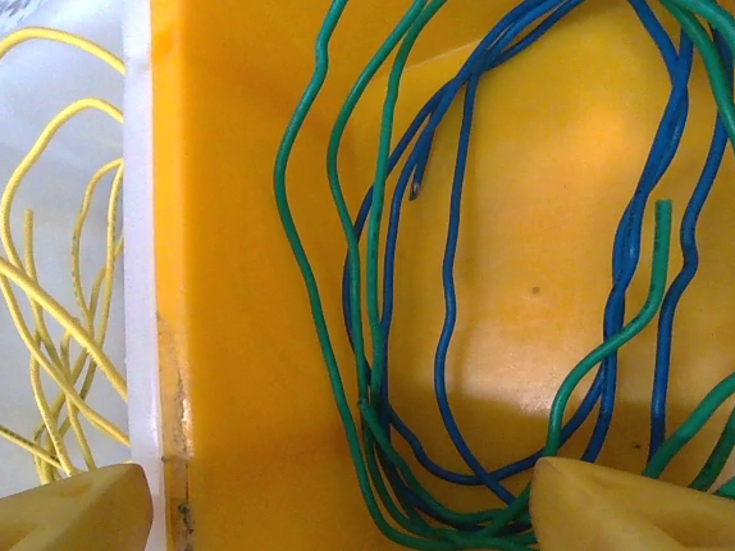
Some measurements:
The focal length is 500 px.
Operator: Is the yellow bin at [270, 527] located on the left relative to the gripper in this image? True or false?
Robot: true
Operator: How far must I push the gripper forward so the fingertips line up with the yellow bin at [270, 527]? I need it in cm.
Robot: 1.0 cm ahead.
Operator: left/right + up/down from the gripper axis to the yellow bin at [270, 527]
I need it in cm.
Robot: It's 1.6 cm to the left and 2.2 cm down in the gripper's frame.
